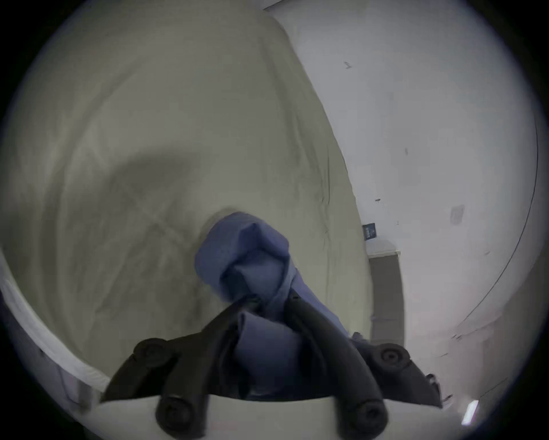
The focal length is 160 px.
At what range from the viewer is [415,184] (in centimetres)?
88.0

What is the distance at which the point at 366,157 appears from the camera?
3.066 ft

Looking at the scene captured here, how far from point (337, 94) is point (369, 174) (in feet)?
1.914

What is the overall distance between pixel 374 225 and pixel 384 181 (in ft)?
1.388

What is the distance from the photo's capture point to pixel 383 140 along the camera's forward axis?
2.677ft

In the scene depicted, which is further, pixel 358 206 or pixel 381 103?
pixel 358 206

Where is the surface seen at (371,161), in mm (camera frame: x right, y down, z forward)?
(658, -404, 936)

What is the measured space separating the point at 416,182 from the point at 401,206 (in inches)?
9.32

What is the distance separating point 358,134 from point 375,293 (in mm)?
1168

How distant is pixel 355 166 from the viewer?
39.51 inches

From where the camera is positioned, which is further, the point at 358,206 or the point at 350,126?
the point at 358,206

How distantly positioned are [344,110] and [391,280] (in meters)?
1.311

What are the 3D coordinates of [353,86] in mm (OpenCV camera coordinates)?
(471, -801, 676)

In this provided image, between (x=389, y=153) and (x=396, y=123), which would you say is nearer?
(x=396, y=123)

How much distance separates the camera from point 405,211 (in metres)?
1.042

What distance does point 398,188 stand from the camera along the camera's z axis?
0.962m

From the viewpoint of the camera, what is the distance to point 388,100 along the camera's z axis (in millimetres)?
642

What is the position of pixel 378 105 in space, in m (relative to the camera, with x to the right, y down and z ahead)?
(0.629, -0.700, 0.688)

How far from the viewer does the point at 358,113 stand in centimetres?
77.8

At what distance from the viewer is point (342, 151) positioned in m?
0.975

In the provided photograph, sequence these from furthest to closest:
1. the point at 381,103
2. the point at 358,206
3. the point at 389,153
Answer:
the point at 358,206 > the point at 389,153 > the point at 381,103

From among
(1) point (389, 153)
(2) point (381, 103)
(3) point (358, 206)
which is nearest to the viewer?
(2) point (381, 103)

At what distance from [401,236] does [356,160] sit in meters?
0.839
